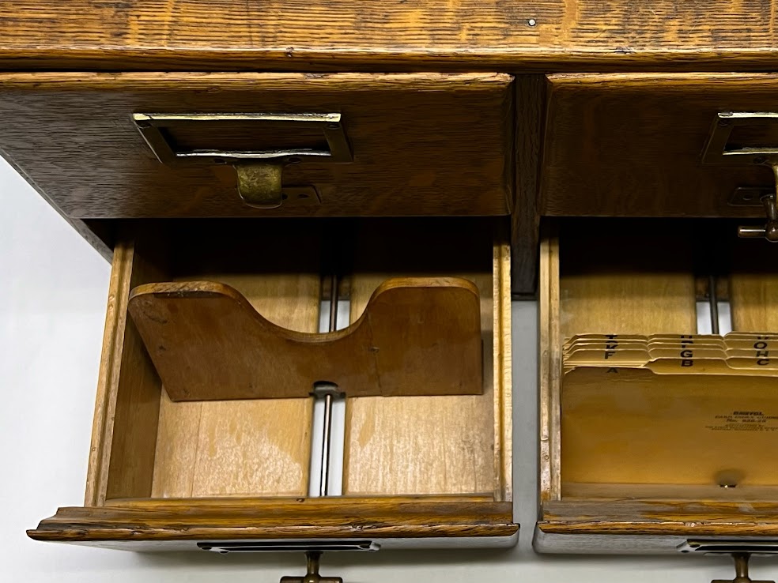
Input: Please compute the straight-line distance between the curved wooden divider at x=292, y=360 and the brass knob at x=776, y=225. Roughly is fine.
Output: About 0.18 meters, straight-line.
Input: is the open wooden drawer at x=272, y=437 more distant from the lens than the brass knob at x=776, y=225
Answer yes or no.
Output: Yes.
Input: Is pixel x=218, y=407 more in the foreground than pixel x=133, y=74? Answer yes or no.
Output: No.
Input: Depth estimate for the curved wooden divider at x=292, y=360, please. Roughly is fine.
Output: The camera is 0.58 meters from the curved wooden divider at x=292, y=360.
